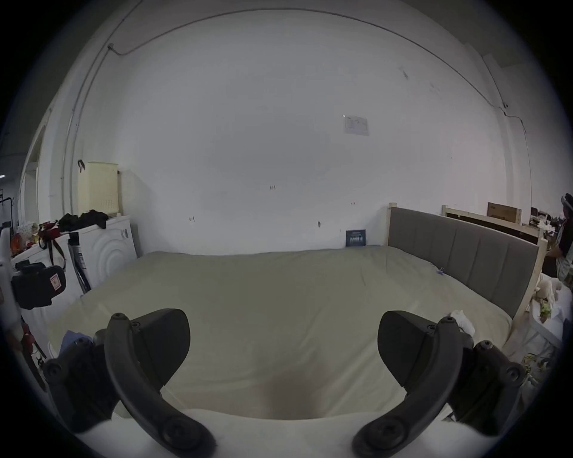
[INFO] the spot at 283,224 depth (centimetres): 123.1
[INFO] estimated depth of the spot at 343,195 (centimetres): 121.9
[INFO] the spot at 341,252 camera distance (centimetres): 112.3
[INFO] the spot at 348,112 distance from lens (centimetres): 108.3
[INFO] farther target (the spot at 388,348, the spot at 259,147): spot at 259,147
